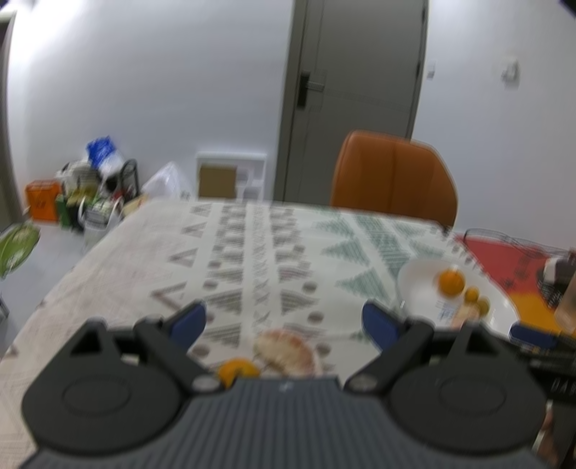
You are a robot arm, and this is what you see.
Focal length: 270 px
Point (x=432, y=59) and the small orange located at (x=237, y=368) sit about 189.3 cm from each other.
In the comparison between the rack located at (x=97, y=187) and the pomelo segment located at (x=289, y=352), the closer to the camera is the pomelo segment.
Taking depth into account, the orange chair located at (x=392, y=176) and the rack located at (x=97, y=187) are 190.6 cm apart.
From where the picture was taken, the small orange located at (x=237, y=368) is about 20.2 cm away.
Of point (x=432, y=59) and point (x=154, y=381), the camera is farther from point (x=432, y=59).
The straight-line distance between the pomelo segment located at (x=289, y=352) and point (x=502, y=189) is 113.1 cm.
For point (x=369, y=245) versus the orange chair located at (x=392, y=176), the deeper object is the orange chair located at (x=392, y=176).
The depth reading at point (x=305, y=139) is 162.8 cm.
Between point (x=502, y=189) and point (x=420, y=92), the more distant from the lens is point (x=420, y=92).
